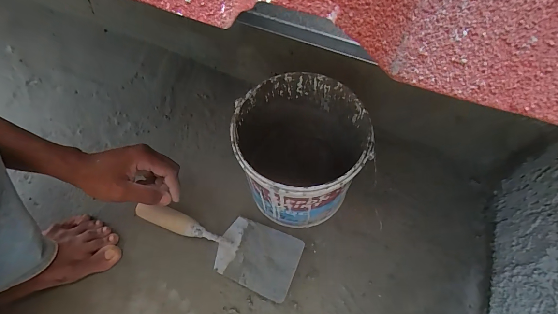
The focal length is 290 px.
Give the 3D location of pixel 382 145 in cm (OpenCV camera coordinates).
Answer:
(19.3, -2.2, 54.8)

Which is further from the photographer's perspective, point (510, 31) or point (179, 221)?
point (179, 221)

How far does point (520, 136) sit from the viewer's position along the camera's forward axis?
0.448 metres

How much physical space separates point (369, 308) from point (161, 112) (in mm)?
534

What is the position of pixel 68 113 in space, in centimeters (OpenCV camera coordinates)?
(-44.2, -9.1, 61.5)

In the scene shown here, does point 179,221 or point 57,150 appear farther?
point 179,221

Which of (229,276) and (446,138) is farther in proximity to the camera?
(446,138)

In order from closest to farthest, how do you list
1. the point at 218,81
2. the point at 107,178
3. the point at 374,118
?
the point at 107,178 → the point at 374,118 → the point at 218,81

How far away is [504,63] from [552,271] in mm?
364

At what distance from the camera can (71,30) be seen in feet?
2.408

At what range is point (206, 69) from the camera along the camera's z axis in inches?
25.90

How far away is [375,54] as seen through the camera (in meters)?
0.107

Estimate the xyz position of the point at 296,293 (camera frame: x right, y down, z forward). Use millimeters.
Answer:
(27, 215, 462)

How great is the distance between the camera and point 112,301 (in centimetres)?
47.2

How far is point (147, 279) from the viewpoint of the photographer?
483 mm

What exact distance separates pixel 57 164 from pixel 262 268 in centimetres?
30.9

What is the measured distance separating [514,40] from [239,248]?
1.465ft

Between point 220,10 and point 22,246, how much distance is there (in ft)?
1.377

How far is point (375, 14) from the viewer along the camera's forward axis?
3.97 inches

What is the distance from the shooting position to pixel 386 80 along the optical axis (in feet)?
1.631

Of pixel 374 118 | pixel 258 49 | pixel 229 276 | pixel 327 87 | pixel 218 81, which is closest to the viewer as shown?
pixel 327 87

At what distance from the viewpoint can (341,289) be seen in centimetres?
46.0

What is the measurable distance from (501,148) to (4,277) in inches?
29.62
